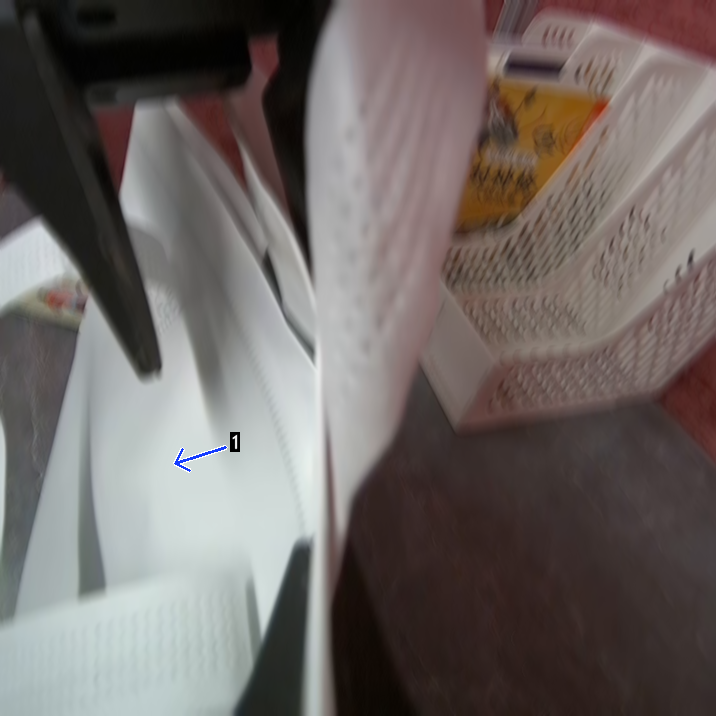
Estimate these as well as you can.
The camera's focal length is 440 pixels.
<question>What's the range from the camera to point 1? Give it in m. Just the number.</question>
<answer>0.145</answer>
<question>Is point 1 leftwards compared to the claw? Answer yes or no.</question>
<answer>Yes</answer>
